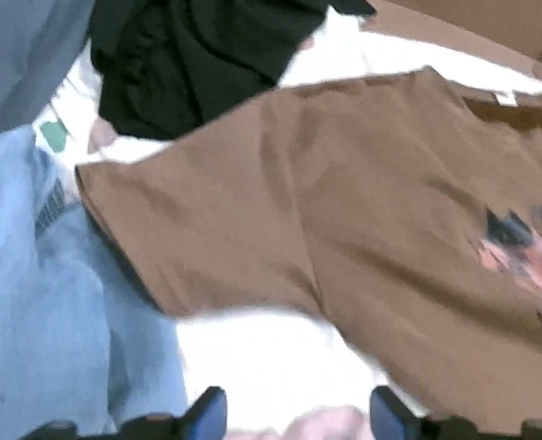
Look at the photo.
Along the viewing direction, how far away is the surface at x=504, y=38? 0.603 m
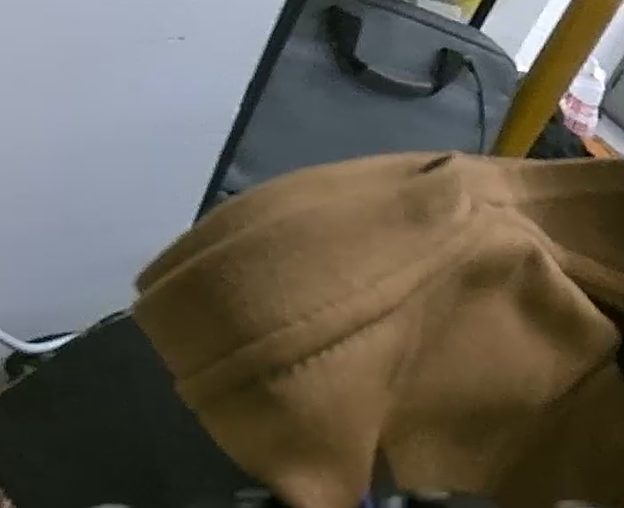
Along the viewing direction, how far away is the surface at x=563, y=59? 0.925 m
